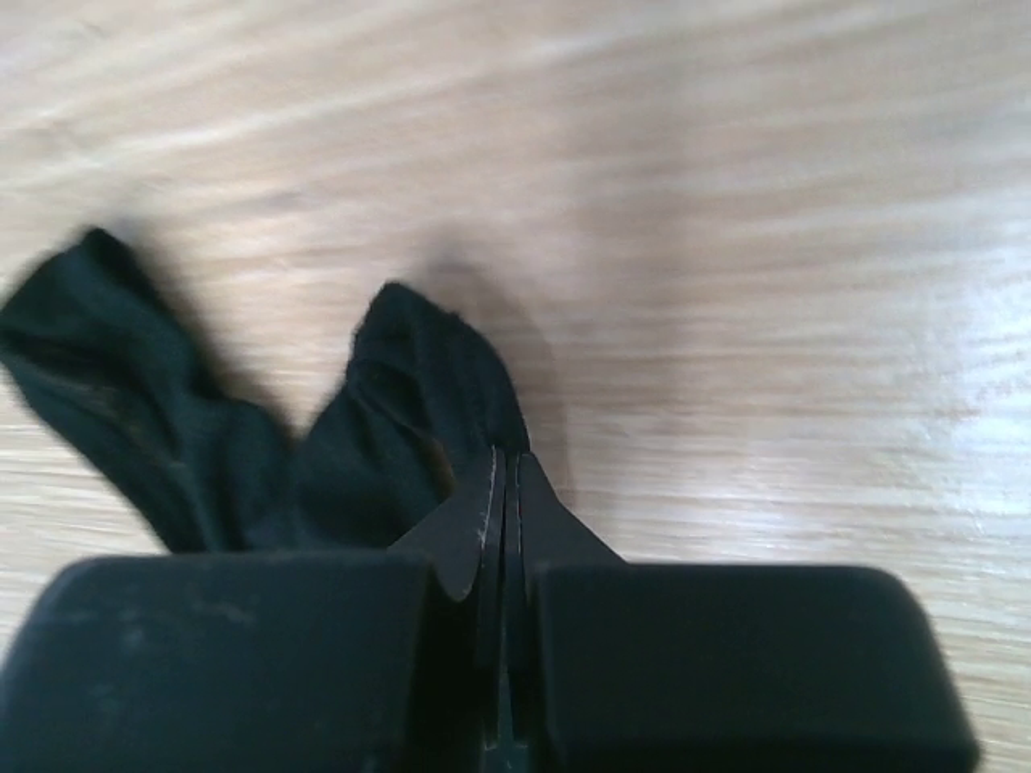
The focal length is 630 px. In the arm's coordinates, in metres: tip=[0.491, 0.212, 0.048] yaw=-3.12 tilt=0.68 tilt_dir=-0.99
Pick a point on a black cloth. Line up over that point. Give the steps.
Black cloth: at (99, 355)
Going straight down, the gripper lands at: (544, 425)
Error right in the picture ≈ -0.150 m
Error up in the picture ≈ 0.008 m
Picture right, in the arm's axes = (cos(yaw), sin(yaw)) = (cos(-3.12), sin(-3.12)) = (-1.000, -0.022)
Picture up, in the arm's axes = (-sin(yaw), cos(yaw)) = (0.022, -1.000)
Move = error right × picture right + error up × picture up = -0.150 × (-1.000, -0.022) + 0.008 × (0.022, -1.000) = (0.150, -0.005) m
Goal = tip + move = (0.491, 0.212) + (0.150, -0.005) = (0.641, 0.207) m
Length of the move = √(0.150² + (-0.005)²) = 0.150 m
Lined up already (within 0.02 m)? 0.150 ≥ 0.02, so no
